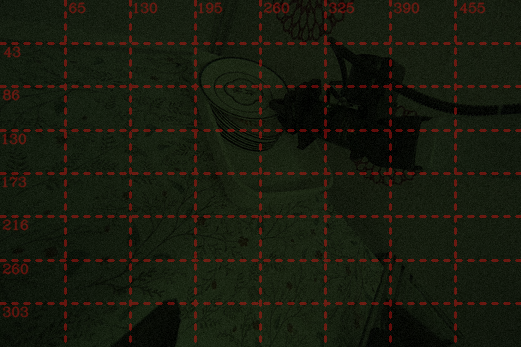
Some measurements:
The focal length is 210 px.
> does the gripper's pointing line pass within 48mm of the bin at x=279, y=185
no
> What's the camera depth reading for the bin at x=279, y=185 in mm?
463mm
